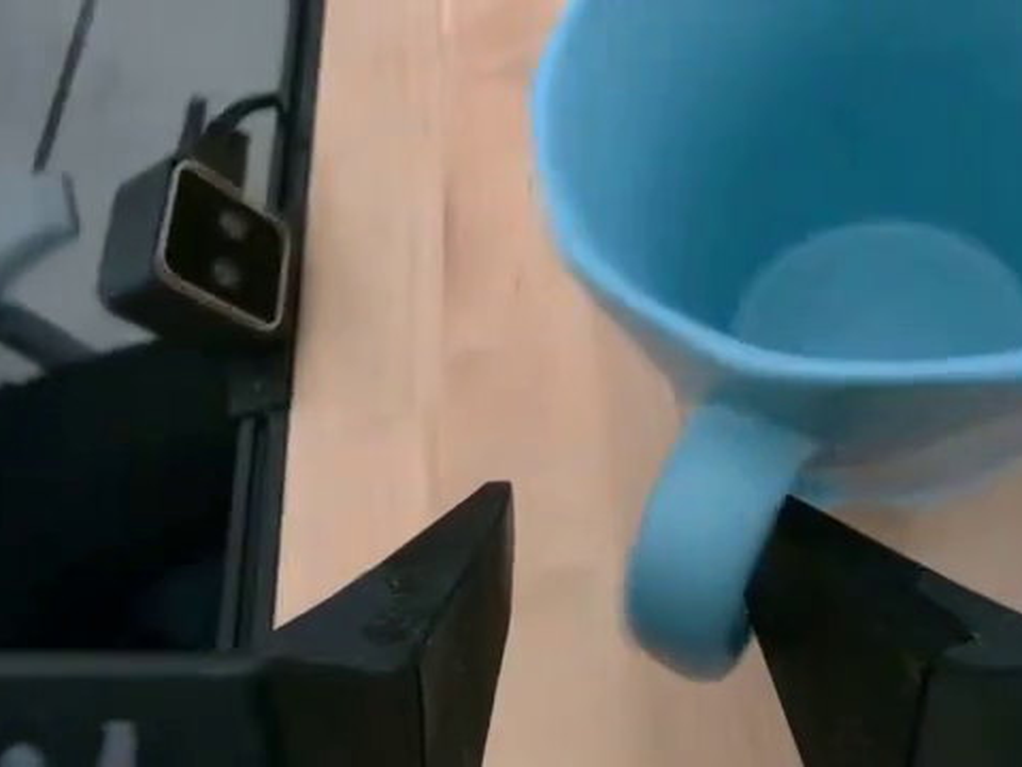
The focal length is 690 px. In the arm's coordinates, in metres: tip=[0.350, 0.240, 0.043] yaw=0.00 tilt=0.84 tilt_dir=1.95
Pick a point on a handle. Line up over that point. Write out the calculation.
Handle: pixel (697, 548)
Spot straight below the gripper: (703, 555)
Error right in the image ≈ 0.016 m
Error up in the image ≈ -0.013 m
Image right, in the arm's axes = (cos(yaw), sin(yaw)) = (cos(0.00), sin(0.00)) = (1.000, 0.000)
Image up, in the arm's axes = (-sin(yaw), cos(yaw)) = (0.000, 1.000)
Move = error right × image right + error up × image up = 0.016 × (1.000, 0.000) + (-0.013) × (0.000, 1.000) = (0.016, -0.013) m
Target = tip + move = (0.350, 0.240) + (0.016, -0.013) = (0.366, 0.227) m
Length of the move = √(0.016² + (-0.013)²) = 0.021 m
Lined up before the move (within 0.02 m)? 0.021 ≥ 0.02, so no
